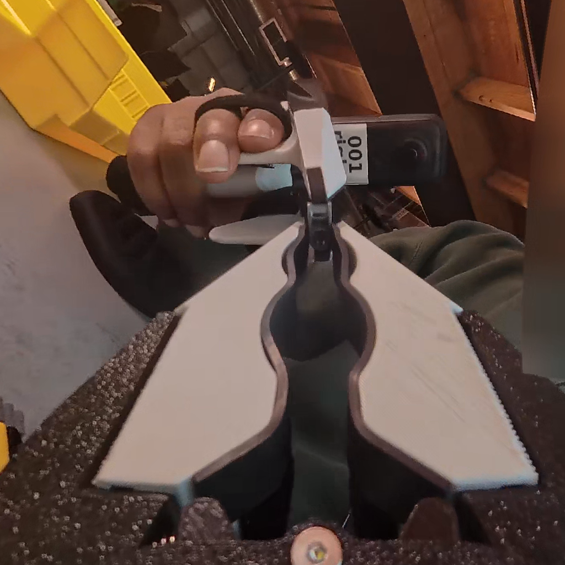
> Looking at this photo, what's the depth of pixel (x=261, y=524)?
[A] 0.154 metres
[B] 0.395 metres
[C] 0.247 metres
C
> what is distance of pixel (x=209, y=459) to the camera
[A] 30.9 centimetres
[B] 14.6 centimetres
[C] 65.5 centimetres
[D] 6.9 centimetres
D
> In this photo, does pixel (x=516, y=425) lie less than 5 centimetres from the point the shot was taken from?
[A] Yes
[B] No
B
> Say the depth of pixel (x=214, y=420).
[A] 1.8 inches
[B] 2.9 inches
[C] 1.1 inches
B
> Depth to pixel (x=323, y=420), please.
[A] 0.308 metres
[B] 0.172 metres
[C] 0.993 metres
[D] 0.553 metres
A
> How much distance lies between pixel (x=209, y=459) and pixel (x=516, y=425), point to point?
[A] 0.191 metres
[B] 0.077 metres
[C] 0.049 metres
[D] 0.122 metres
C
